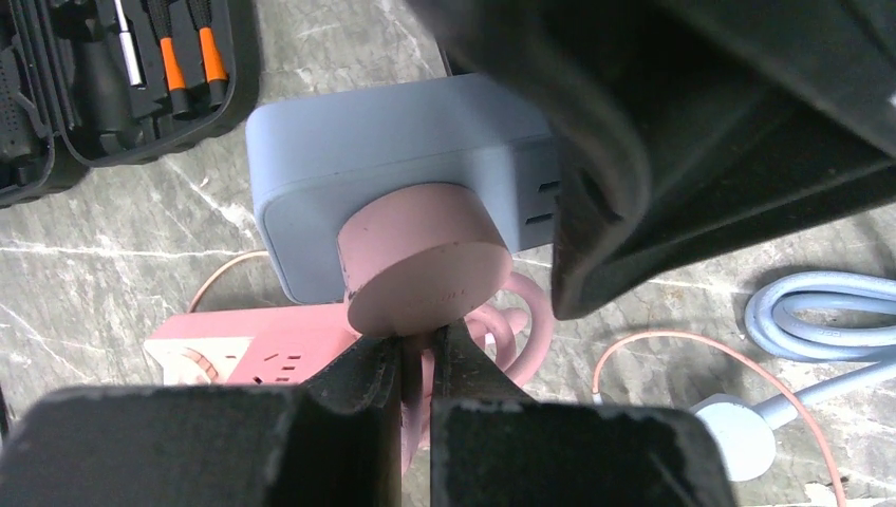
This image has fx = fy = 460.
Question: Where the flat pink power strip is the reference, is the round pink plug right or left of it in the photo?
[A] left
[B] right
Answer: B

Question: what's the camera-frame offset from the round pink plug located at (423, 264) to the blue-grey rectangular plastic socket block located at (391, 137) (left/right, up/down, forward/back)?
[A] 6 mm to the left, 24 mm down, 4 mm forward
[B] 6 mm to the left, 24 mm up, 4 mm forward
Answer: B

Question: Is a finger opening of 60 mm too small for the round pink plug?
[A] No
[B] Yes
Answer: A

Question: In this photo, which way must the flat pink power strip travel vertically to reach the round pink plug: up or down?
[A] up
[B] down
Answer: A

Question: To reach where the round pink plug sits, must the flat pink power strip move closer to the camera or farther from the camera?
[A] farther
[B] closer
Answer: B

